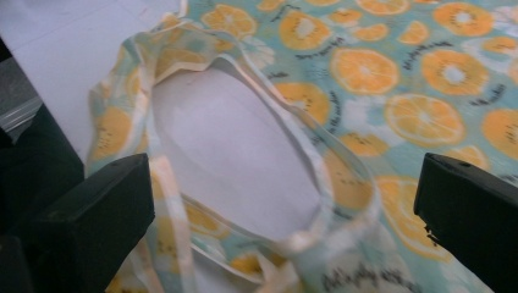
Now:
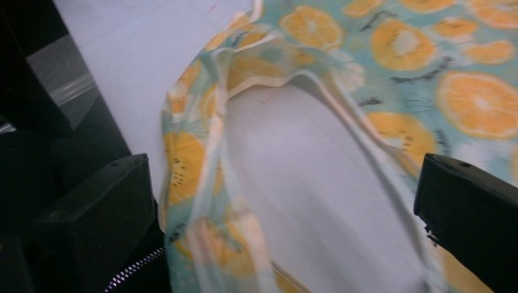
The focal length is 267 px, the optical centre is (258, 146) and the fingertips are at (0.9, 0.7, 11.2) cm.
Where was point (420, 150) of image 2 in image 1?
[318, 108]
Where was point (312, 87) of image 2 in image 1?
[230, 68]
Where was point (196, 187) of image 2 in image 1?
[120, 148]
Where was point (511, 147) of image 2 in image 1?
[385, 99]
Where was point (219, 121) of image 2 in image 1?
[144, 97]
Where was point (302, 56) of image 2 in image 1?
[221, 44]
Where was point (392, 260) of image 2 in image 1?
[296, 194]
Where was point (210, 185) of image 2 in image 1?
[134, 146]
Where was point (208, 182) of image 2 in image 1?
[132, 145]
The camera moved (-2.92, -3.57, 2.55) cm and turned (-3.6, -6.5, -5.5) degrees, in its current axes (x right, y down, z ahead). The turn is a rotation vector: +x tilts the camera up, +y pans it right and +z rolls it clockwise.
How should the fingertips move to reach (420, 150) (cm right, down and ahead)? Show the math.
In image 1: (318, 108)
Lens distortion: small
With the camera's turn undone = (318, 108) rotated by (3.6, 6.5, 5.5) degrees = (356, 97)
Shift in x = 356 - 420 = -64 px
Pixels from centre = 356 - 258 = 98 px
Depth = (focal length * move right - pixels from centre * move ahead) / shift = (267 * (-2.92) - 98 * 2.55) / (-64) = (-779.64 - 249.9) / (-64) = -1029.54 / (-64) = 16.1 cm
Right of the camera = (x - centre x) * depth / focal length = (420 - 258) * 16.1 / 267 = 9.8 cm
Down from the camera = (y - centre y) * depth / focal length = (150 - 146) * 16.1 / 267 = 0.2 cm
Offset = (right, down, depth) - fingertips = (9.8, 0.2, 16.1) - (0.9, 0.7, 11.2) = (8.9, -0.5, 4.9) cm
Between the fingers? no
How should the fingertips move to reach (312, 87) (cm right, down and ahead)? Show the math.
In image 1: (230, 68)
Lens distortion: small
With the camera's turn undone = (230, 68) rotated by (3.6, 6.5, 5.5) degrees = (269, 49)
Shift in x = 269 - 312 = -43 px
Pixels from centre = 269 - 258 = 11 px
Depth = (focal length * move right - pixels from centre * move ahead) / shift = (267 * (-2.92) - 11 * 2.55) / (-43) = (-779.64 - 28.05) / (-43) = -807.69 / (-43) = 18.8 cm
Right of the camera = (x - centre x) * depth / focal length = (312 - 258) * 18.8 / 267 = 3.8 cm
Down from the camera = (y - centre y) * depth / focal length = (87 - 146) * 18.8 / 267 = -4.2 cm
Offset = (right, down, depth) - fingertips = (3.8, -4.2, 18.8) - (0.9, 0.7, 11.2) = (2.9, -4.9, 7.6) cm
Between the fingers? no
